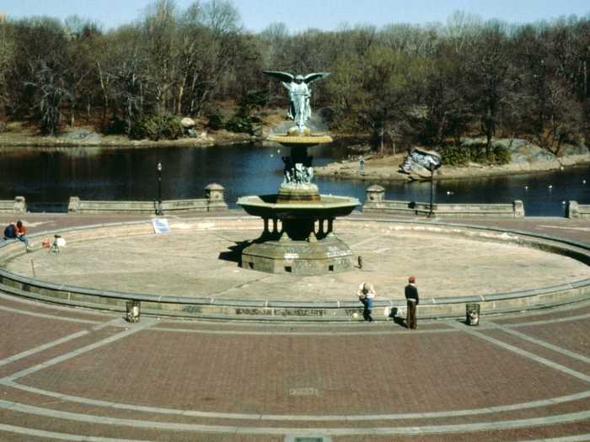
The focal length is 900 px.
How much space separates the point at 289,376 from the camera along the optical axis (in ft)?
72.8

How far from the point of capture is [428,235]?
151 ft

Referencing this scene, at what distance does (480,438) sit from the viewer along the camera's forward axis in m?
18.6

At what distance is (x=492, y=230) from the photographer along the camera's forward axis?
4456 centimetres

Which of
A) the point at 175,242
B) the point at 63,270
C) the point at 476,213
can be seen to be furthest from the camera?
the point at 476,213

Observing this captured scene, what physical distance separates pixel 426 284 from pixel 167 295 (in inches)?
377

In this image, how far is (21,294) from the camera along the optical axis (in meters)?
30.4

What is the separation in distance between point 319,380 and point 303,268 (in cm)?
1356

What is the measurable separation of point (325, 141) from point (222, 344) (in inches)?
518

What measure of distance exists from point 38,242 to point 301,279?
13.9 m

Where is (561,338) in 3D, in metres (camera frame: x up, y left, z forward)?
(-3.42, -7.73, 25.97)

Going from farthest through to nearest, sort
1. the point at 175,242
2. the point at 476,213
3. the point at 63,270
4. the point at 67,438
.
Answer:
the point at 476,213, the point at 175,242, the point at 63,270, the point at 67,438

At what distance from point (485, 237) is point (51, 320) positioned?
2413 cm

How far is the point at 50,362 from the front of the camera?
23.2 meters

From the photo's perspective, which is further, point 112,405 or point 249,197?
point 249,197

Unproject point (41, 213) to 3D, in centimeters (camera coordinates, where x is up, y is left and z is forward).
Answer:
(46, 1523, 5391)

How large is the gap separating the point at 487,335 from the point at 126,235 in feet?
78.2

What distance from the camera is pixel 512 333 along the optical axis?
26.5 m

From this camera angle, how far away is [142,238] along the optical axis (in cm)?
4447

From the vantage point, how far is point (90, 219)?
51.8 metres

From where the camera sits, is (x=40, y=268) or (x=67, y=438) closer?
(x=67, y=438)

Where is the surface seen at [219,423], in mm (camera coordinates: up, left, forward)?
(-4345, 1613, 19172)
